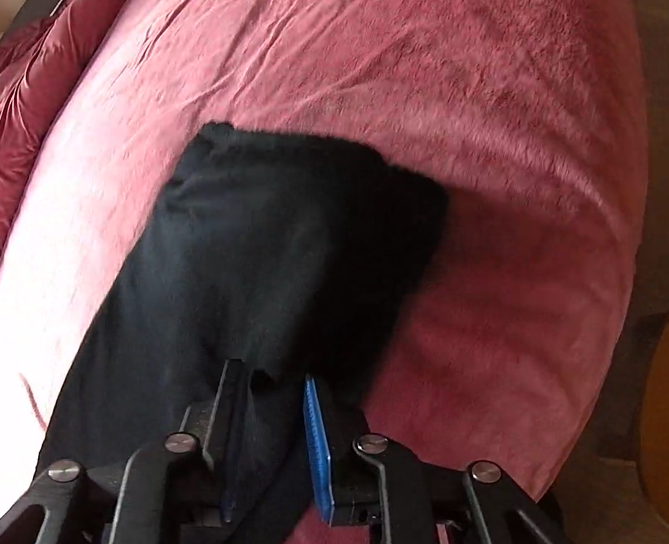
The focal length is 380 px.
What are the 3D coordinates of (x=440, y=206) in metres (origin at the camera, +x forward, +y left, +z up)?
(0.167, -0.049, 0.029)

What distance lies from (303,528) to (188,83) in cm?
41.4

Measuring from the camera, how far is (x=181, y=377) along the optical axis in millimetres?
198

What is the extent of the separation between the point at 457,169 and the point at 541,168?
0.042m

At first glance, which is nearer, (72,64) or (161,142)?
(161,142)

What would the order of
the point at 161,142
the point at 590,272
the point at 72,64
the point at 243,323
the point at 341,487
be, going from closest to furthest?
the point at 341,487 → the point at 590,272 → the point at 243,323 → the point at 161,142 → the point at 72,64

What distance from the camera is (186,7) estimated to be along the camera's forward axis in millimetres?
470

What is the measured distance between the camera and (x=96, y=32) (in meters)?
0.972

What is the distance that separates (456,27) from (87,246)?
0.440 metres

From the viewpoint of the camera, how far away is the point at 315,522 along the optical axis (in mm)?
153

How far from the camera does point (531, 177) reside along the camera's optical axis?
152 mm

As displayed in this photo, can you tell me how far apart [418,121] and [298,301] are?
4.53 inches

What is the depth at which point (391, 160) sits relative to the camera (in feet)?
0.633

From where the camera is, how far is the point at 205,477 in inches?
2.72

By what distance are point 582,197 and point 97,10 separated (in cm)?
156.3

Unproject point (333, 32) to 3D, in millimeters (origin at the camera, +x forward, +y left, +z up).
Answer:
(249, -6, 181)

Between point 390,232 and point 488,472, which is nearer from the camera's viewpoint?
point 488,472

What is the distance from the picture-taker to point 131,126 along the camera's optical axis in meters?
0.417

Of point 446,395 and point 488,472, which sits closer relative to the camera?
point 488,472

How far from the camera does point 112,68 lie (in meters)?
0.633

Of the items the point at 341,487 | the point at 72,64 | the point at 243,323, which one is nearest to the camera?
the point at 341,487

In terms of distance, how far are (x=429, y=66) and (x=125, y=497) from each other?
236 millimetres

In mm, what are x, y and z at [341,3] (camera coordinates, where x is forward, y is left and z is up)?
(255, -16, 218)
